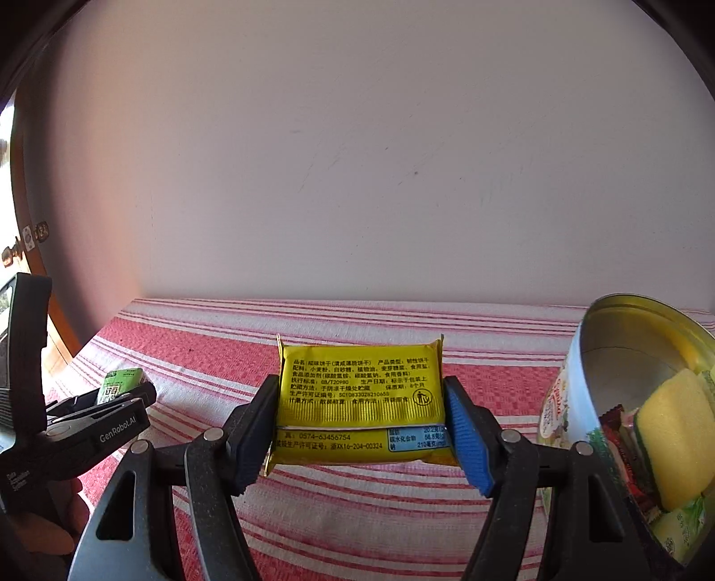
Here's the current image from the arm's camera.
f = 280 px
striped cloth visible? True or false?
True.
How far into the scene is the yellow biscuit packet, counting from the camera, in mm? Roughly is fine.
97
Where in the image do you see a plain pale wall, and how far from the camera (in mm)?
(358,179), 275 mm
